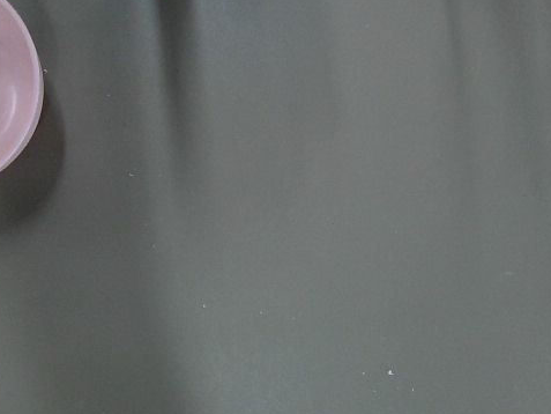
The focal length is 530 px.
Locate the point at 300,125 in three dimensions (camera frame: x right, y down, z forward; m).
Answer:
(0.018, -0.057, 0.372)

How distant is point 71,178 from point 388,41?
240 millimetres

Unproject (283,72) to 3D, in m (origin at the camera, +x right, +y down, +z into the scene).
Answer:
(0.006, -0.094, 0.371)

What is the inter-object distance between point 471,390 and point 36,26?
1.291ft

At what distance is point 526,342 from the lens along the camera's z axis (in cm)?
38.8

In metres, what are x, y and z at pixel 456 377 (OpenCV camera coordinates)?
(0.126, 0.119, 0.383)

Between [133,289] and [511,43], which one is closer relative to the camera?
[133,289]

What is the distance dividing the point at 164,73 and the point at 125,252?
0.414ft

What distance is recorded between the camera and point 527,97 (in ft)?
1.273

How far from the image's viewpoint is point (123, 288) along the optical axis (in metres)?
0.360

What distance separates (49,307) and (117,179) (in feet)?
0.320

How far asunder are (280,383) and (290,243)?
3.79 inches

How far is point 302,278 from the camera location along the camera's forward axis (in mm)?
372

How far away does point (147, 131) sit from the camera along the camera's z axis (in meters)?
0.362

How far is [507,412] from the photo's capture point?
38.7 centimetres

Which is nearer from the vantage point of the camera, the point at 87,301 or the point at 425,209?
the point at 87,301

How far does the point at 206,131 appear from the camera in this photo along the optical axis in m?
0.365

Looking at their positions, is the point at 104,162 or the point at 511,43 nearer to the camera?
the point at 104,162

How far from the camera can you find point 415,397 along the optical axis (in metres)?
0.380

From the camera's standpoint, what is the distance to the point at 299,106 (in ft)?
1.220

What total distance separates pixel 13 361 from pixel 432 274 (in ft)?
0.961
